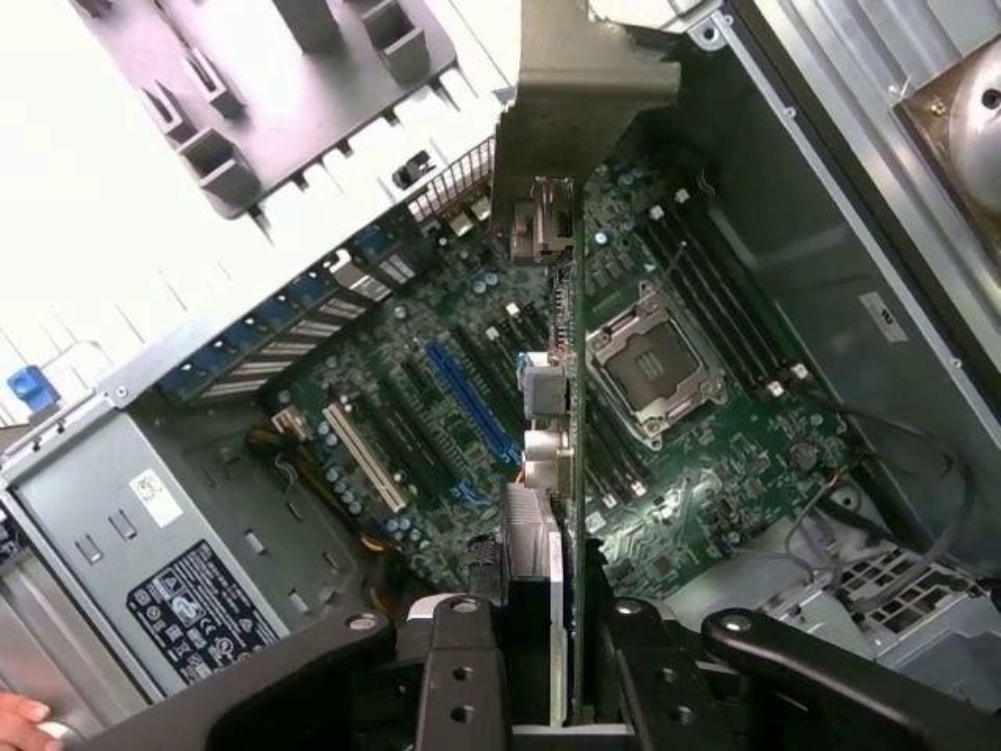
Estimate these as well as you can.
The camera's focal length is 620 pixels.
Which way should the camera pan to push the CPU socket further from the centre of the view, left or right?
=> left
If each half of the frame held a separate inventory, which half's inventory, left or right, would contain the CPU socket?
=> right
